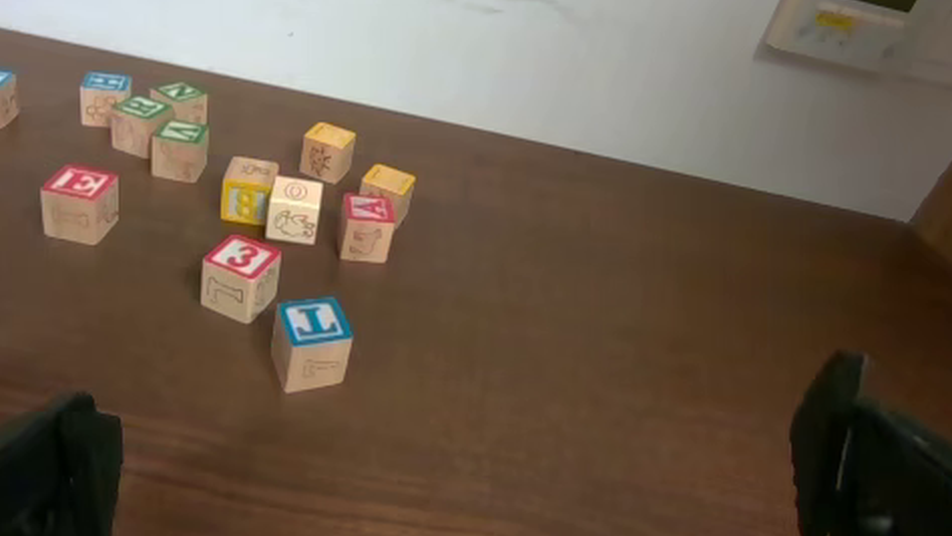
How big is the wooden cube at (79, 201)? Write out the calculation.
True size ≈ 4.3 cm
Endpoints: (79, 165), (79, 241)
Size in pixels = 241 − 165 = 76 px
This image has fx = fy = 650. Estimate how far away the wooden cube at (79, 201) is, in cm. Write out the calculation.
Distance = focal length × true size ÷ size in pixels = 650 × 4.3 ÷ 76 = 36.8 cm
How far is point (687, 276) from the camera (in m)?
0.486
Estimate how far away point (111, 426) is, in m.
0.094
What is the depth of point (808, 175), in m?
0.651
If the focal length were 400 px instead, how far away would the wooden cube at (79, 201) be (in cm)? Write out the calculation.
Distance = focal length × true size ÷ size in pixels = 400 × 4.3 ÷ 76 = 22.6 cm
